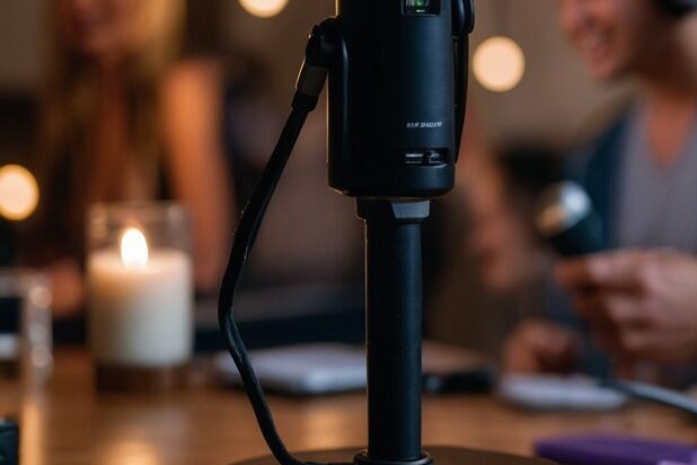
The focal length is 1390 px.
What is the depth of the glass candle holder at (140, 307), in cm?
122.9
